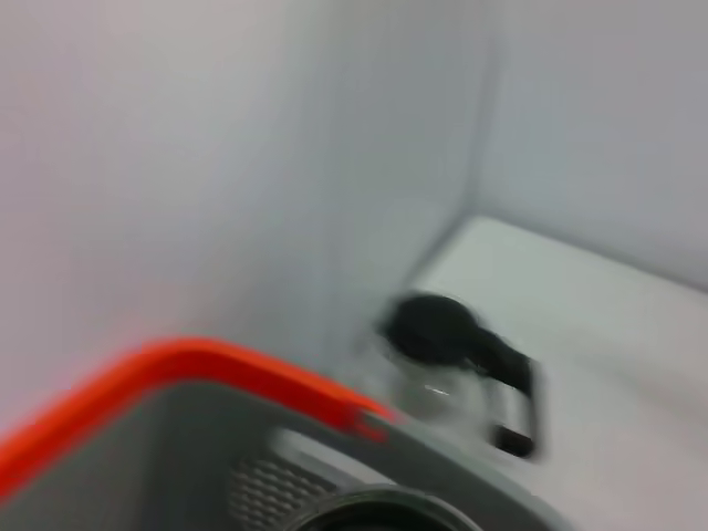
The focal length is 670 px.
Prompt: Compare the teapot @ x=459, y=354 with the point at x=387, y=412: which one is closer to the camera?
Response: Going with the point at x=387, y=412.

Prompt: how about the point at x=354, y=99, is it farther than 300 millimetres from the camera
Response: yes

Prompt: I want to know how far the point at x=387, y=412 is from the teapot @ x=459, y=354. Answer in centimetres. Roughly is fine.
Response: I get 16 centimetres.

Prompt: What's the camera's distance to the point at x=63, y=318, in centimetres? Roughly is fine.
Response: I'd say 32 centimetres.

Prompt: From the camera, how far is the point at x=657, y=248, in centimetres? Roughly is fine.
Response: About 79 centimetres.

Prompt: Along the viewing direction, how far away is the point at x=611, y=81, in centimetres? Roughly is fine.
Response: The depth is 72 centimetres.

